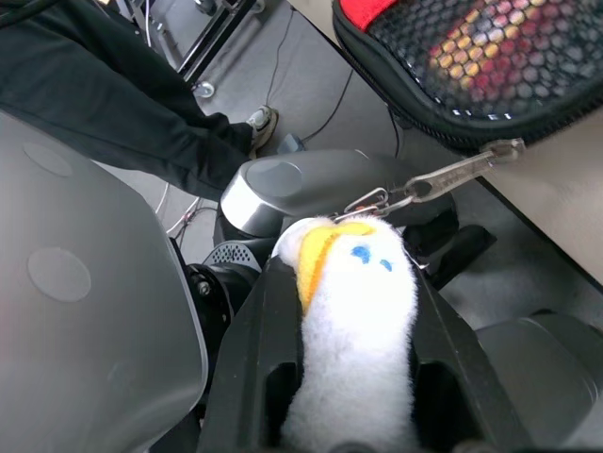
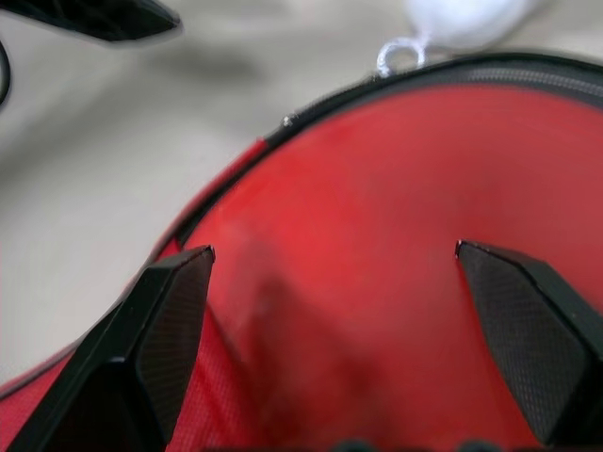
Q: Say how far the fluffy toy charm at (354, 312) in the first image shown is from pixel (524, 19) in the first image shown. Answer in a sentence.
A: The segment joining the fluffy toy charm at (354, 312) in the first image shown and pixel (524, 19) in the first image shown has a length of 5.2 inches.
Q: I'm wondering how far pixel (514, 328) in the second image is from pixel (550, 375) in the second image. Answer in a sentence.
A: From pixel (550, 375) in the second image to pixel (514, 328) in the second image it is 0.5 inches.
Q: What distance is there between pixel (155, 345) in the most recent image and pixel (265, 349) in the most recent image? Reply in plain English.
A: Straight-line distance, pixel (155, 345) in the most recent image to pixel (265, 349) in the most recent image: 1.8 inches.
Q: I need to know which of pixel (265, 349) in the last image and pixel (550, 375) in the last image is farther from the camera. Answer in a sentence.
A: Of pixel (265, 349) in the last image and pixel (550, 375) in the last image, the one sitting further away is pixel (265, 349) in the last image.
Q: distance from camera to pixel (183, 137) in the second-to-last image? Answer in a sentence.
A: Measured from the camera, pixel (183, 137) in the second-to-last image is 34.8 inches away.
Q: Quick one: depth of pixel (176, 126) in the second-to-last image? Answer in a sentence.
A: Pixel (176, 126) in the second-to-last image has a depth from the camera of 34.0 inches.
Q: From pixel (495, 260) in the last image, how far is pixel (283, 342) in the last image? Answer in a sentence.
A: The straight-line distance between pixel (495, 260) in the last image and pixel (283, 342) in the last image is 2.3 inches.
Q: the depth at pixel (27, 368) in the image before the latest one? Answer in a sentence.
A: Seen from the camera, pixel (27, 368) in the image before the latest one lies at a depth of 3.5 inches.
